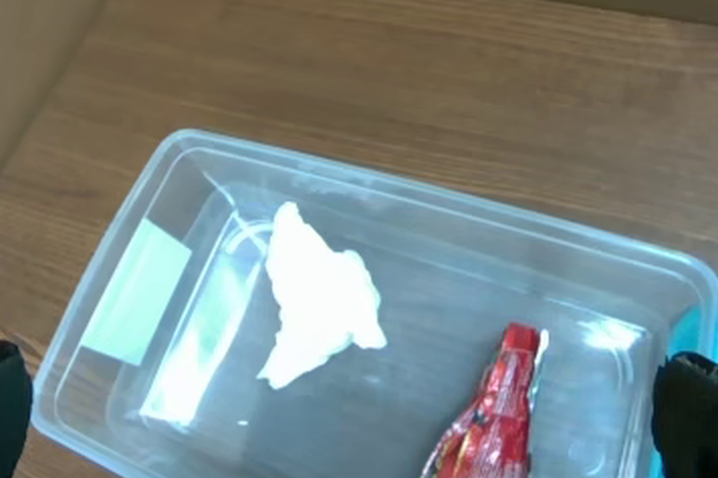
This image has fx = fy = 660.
[request] How much distance separates the camera from the red snack wrapper located at (474,476)? Give it in metres. Round it.
[reply] 0.34 metres
[request] which way to nudge the arm for the white tissue wad located at (323,287), left or right
[reply] Left
[request] pointing at the red snack wrapper located at (474,476): required horizontal and vertical move
Give it in metres. Round it.
[reply] 0.07 metres to the right; 0.24 metres down
[request] What's the approach distance from the fingertips to the white tissue wad located at (323,287)? Give it in metres. Round it.
[reply] 0.25 metres
